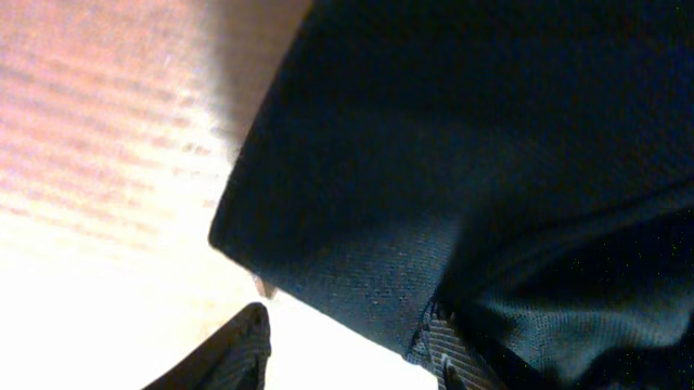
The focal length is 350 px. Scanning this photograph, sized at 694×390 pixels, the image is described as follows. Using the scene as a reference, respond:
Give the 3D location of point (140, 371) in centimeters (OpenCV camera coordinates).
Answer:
(-7.6, 6.4, 12.7)

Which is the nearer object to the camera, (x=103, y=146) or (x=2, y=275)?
(x=103, y=146)

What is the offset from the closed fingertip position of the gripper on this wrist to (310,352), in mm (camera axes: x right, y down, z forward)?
(-12, 18, 19)

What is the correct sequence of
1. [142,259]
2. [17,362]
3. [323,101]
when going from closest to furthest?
[323,101] < [142,259] < [17,362]

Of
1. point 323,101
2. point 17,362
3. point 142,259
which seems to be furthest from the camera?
point 17,362

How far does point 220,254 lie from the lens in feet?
0.31

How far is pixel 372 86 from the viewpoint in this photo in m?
0.07

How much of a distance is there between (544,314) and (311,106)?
2.95 inches

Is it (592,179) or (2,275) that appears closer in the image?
(592,179)

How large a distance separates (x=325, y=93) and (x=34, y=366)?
0.15 meters

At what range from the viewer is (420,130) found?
0.237ft

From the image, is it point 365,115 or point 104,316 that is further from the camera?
point 104,316

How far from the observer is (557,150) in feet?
0.24

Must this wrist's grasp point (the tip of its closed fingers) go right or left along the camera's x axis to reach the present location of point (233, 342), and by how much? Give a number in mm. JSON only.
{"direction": "left", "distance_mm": 22}

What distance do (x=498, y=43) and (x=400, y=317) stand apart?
0.07m

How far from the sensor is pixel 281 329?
10.9 cm

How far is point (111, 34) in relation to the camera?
65 millimetres

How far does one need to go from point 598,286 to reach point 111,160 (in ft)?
0.39

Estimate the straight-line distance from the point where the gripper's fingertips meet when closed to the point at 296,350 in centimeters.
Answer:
3.0

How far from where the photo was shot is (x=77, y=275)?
3.97 inches

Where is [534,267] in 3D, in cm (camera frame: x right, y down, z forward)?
(4.5, 1.7, 8.5)

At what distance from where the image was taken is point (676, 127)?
0.07 meters

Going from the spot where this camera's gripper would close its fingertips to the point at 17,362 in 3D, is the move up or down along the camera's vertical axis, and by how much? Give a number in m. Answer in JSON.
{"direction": "down", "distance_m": 0.027}

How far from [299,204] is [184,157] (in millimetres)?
28

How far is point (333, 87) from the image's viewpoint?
0.227ft

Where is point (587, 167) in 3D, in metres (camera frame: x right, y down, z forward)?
(0.050, -0.006, 0.073)
